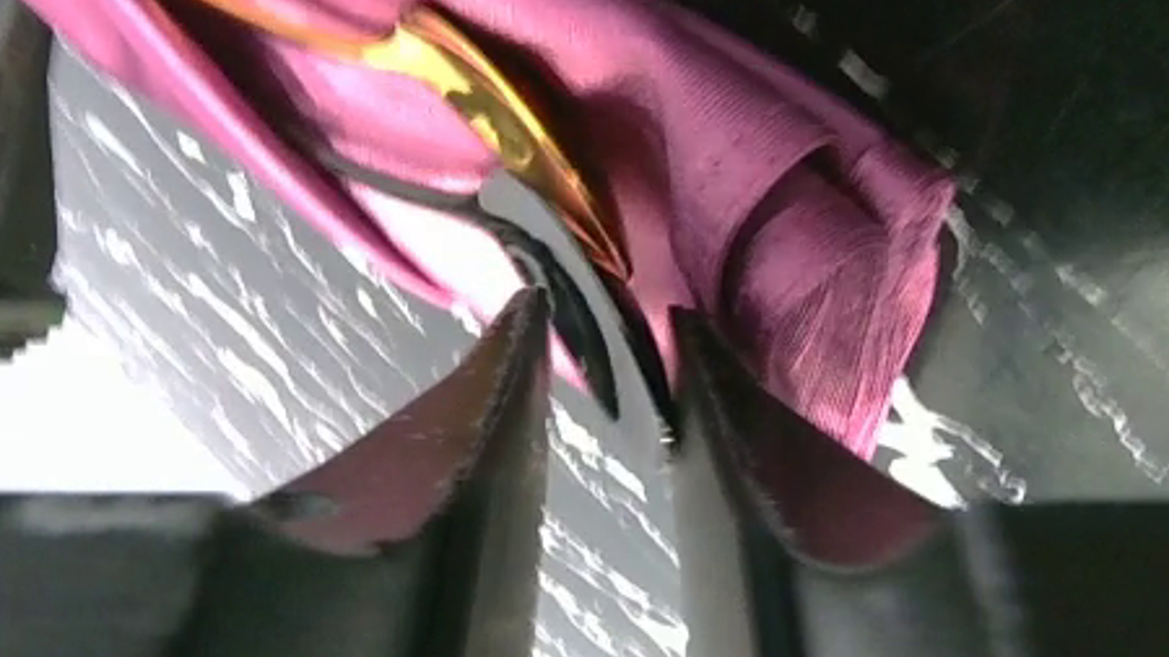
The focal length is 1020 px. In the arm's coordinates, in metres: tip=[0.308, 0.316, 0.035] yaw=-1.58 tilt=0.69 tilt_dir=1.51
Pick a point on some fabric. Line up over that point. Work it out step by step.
Fabric: at (778, 216)
Spot straight below the gripper: (606, 332)
Gap right in the image ≈ 0.022 m
Gap up in the image ≈ 0.034 m
Image right, in the arm's axes = (cos(yaw), sin(yaw)) = (cos(-1.58), sin(-1.58)) = (-0.009, -1.000)
Image up, in the arm's axes = (-sin(yaw), cos(yaw)) = (1.000, -0.009)
Move = gap right × image right + gap up × image up = 0.022 × (-0.009, -1.000) + 0.034 × (1.000, -0.009) = (0.034, -0.022) m
Target = tip + move = (0.308, 0.316) + (0.034, -0.022) = (0.342, 0.294) m
Distance to move = √(0.034² + (-0.022)²) = 0.040 m
Lined up before moving (within 0.02 m)? 0.040 ≥ 0.02, so no
